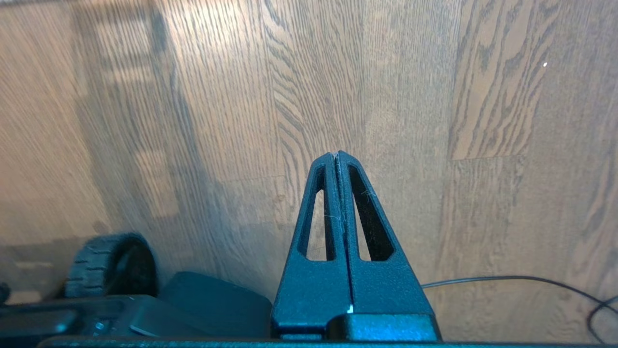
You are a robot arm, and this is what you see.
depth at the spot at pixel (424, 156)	47.2 cm
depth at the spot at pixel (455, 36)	40.3 cm
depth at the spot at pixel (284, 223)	52.7 cm
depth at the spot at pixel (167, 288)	49.2 cm
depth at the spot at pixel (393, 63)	41.7 cm
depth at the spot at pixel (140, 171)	48.8 cm
